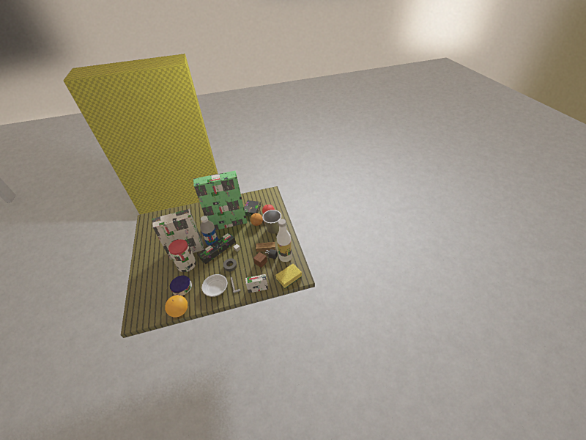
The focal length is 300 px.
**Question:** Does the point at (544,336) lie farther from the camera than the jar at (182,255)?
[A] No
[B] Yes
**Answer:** B

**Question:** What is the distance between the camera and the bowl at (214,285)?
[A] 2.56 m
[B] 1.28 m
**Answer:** B

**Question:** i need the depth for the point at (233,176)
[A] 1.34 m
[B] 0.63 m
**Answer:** A

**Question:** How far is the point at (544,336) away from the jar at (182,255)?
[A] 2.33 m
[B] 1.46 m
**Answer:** A

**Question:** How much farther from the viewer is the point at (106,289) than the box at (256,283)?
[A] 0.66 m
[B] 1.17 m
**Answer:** B

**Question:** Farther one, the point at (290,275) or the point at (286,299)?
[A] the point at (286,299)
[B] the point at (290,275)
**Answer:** A

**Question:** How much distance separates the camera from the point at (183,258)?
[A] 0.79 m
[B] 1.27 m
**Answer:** B

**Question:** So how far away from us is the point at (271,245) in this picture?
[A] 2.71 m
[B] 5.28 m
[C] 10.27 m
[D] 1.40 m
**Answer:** D

